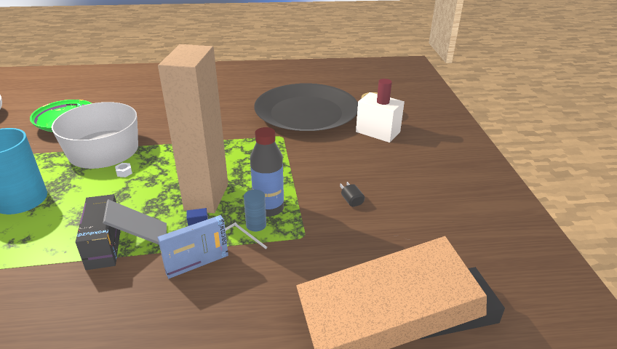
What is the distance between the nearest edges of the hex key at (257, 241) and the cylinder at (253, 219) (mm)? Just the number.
6
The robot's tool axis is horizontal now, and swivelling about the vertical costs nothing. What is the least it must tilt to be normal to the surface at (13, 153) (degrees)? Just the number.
0
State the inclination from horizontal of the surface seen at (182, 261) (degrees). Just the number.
90
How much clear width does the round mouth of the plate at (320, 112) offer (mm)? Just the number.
225
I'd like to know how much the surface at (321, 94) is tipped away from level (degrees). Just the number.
24
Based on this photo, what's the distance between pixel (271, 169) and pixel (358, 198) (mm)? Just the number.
159
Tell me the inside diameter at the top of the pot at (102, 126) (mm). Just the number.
145
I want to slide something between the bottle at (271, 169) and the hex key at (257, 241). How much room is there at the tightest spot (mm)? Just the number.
41
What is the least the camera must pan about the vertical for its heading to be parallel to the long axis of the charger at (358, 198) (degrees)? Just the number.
23
